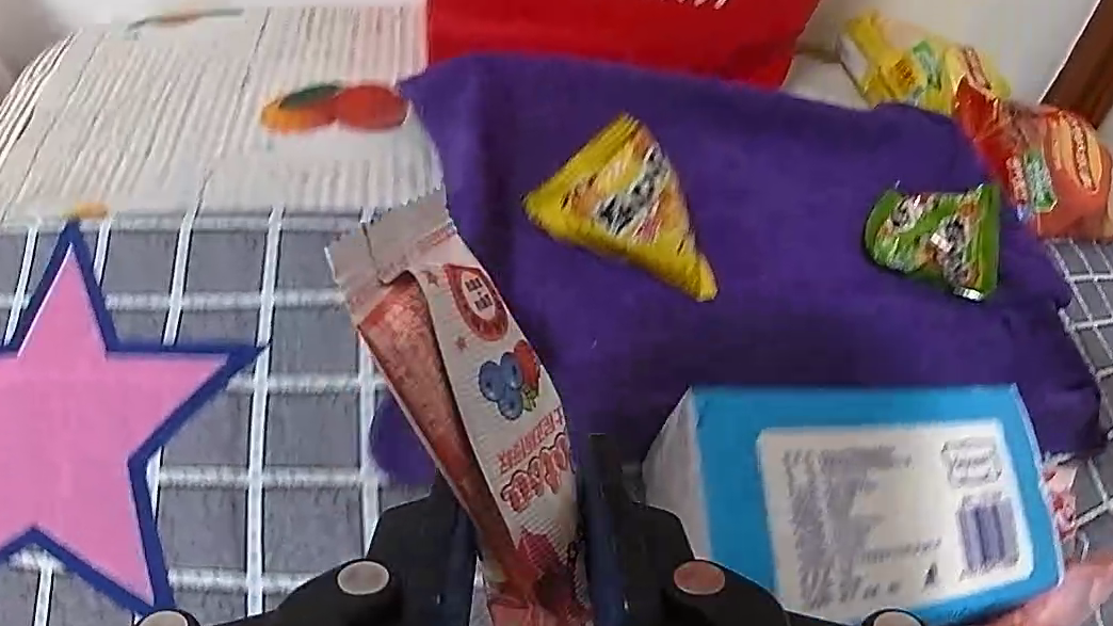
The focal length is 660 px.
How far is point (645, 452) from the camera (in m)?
0.24
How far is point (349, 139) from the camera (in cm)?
33.3
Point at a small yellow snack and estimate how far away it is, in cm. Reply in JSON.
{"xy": [617, 203], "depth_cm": 26.8}
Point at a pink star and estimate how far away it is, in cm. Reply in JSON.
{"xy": [54, 423], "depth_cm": 21.1}
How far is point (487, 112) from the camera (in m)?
0.31
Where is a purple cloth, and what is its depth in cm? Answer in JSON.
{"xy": [783, 178], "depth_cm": 35.1}
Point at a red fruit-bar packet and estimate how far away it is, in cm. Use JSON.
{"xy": [469, 381], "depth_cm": 9.0}
